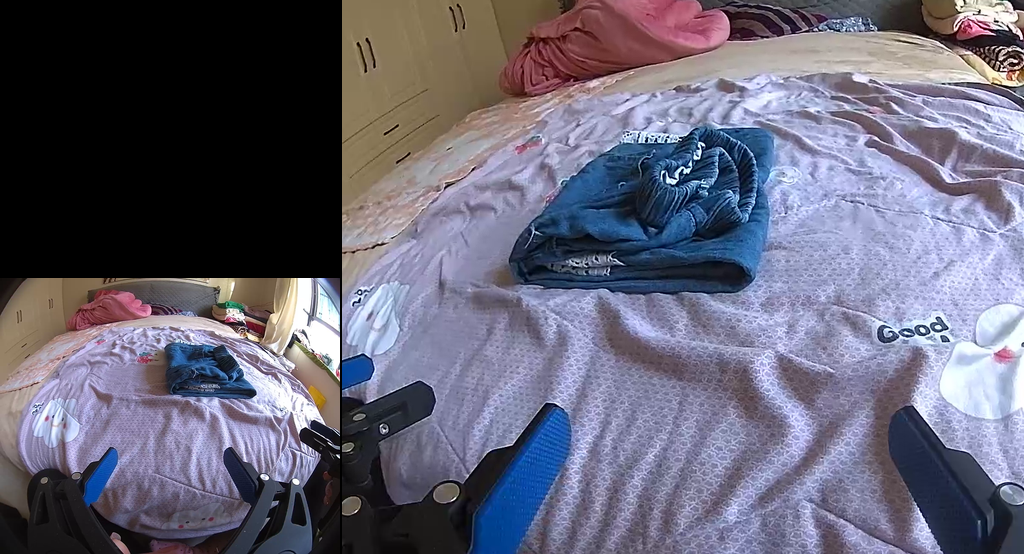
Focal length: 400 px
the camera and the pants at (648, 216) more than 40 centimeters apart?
No

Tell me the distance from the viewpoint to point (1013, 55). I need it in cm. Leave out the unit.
93.7

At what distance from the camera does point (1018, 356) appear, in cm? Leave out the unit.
15.3

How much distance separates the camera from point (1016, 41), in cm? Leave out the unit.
92.5

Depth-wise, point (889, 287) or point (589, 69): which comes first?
point (889, 287)

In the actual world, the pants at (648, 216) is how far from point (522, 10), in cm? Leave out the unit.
298.9

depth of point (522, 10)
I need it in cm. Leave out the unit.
223.6

